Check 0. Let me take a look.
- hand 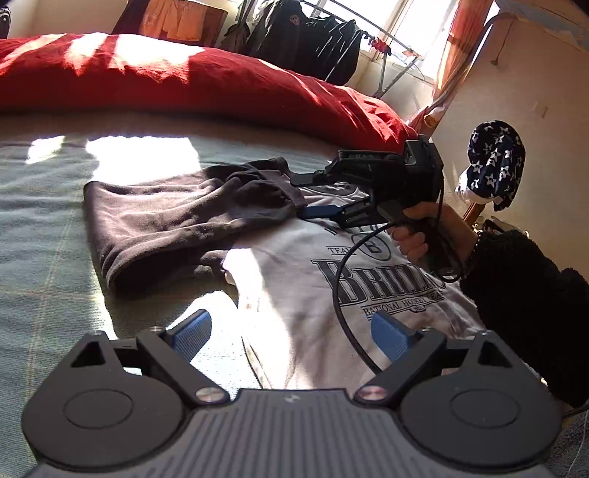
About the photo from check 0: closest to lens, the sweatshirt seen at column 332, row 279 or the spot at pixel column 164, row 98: The sweatshirt seen at column 332, row 279
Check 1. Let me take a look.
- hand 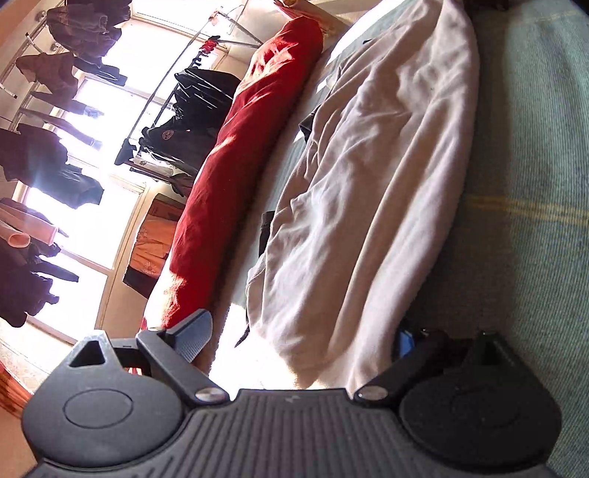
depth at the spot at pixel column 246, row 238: 543mm
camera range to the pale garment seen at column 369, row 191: 180mm
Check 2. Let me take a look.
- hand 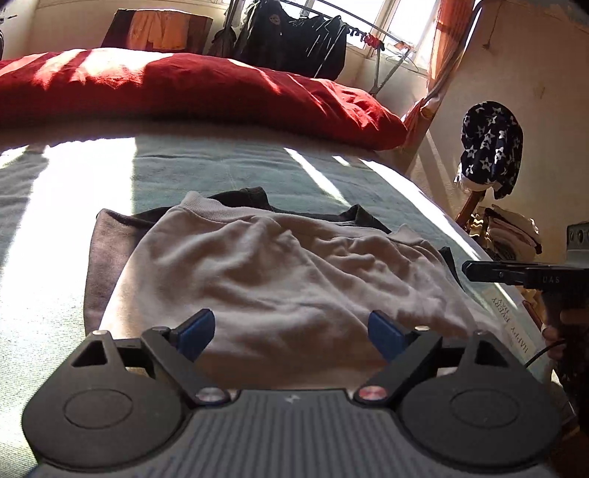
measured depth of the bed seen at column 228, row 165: 443mm
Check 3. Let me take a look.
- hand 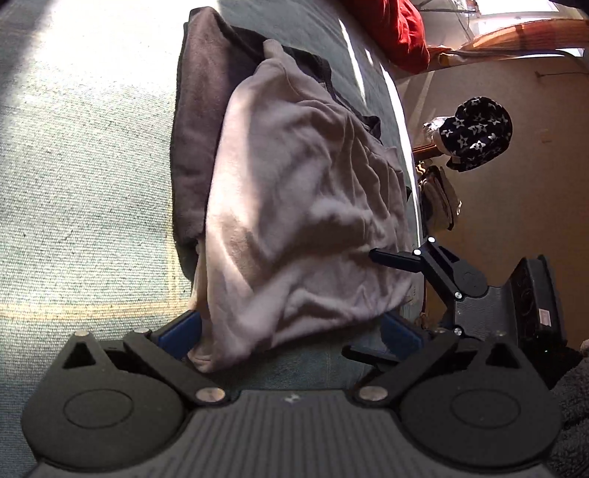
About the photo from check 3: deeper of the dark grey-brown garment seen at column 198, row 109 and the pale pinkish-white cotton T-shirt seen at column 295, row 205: The pale pinkish-white cotton T-shirt
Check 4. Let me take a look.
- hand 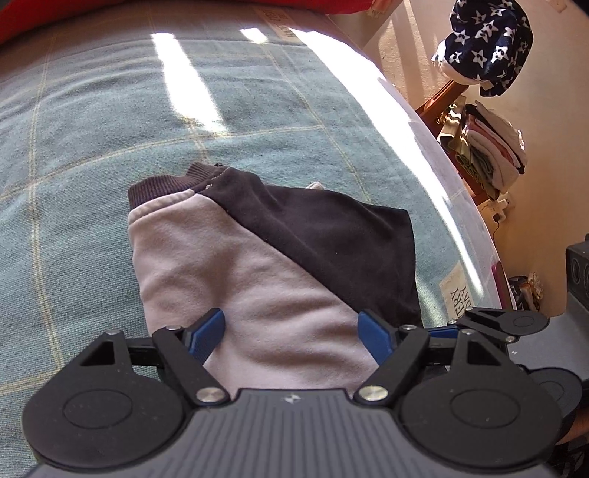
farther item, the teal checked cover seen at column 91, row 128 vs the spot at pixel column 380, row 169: The spot at pixel column 380, row 169
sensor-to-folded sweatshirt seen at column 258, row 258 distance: 159mm
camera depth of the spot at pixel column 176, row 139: 214mm
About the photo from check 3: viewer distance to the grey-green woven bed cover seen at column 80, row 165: 108mm
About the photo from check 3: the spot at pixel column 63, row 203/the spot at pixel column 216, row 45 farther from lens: The spot at pixel column 216, row 45
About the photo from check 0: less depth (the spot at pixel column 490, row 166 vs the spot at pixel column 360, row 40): The spot at pixel column 490, row 166
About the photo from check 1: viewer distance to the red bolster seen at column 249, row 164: 620mm
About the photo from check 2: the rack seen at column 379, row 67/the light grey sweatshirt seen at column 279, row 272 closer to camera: The light grey sweatshirt
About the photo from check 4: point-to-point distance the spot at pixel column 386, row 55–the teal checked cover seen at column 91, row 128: 1654mm
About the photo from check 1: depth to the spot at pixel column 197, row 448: 40mm
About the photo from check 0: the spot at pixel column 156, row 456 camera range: 36mm
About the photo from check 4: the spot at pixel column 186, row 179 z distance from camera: 159mm
